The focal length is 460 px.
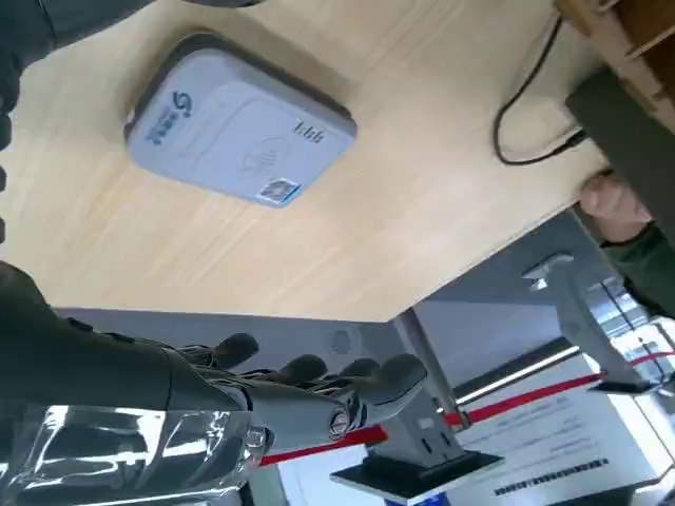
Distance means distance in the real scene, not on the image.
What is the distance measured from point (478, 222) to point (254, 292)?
0.28m

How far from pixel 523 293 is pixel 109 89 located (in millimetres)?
4198

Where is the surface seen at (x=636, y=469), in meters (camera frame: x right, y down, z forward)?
(3.666, 2.668, 5.736)

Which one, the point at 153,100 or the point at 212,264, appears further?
the point at 212,264

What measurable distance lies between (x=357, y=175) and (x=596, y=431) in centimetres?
701.0

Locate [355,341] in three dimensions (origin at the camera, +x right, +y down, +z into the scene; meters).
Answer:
(0.061, 0.303, 1.575)

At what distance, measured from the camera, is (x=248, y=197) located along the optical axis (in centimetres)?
30.6

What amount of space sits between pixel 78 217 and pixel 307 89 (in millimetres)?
175

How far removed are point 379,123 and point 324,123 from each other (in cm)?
7.5

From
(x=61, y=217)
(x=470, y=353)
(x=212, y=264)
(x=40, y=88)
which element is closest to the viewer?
(x=40, y=88)

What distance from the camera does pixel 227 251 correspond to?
40.8cm

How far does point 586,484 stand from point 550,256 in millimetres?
4180

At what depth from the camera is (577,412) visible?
625.3 cm

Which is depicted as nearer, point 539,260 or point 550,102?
point 550,102

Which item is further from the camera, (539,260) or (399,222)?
(539,260)

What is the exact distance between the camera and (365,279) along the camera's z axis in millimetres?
593

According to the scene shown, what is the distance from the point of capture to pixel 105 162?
0.27 metres

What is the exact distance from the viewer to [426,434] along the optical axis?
55.65 inches

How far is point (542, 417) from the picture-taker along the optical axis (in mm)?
6392

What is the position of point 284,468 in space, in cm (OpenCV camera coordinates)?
(-37.8, 152.3, 317.9)

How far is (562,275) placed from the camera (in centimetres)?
341.0

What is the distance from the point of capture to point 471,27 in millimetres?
286

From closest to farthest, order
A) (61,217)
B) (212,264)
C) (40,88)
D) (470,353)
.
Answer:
(40,88) < (61,217) < (212,264) < (470,353)
